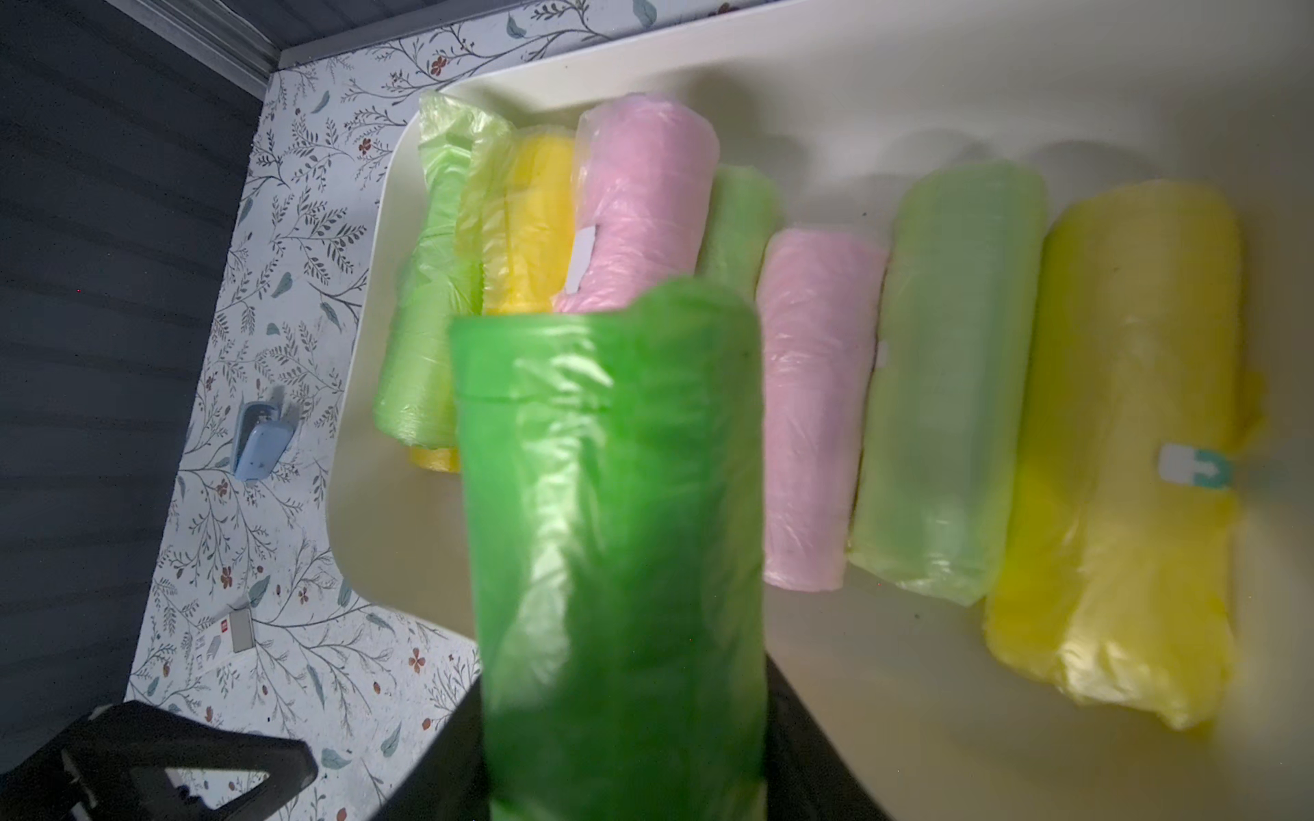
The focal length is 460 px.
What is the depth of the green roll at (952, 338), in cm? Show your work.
True size ≈ 14.3 cm
Edges: (921, 592), (975, 164)
Size in the image = √((975 - 921)² + (592 - 164)²) = 431 px
Distance = focal length · true size / size in the image = 460 · 14.3 / 431 = 15.3 cm
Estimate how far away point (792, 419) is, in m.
0.183
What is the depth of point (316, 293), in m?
0.403
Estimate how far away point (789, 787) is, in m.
0.064
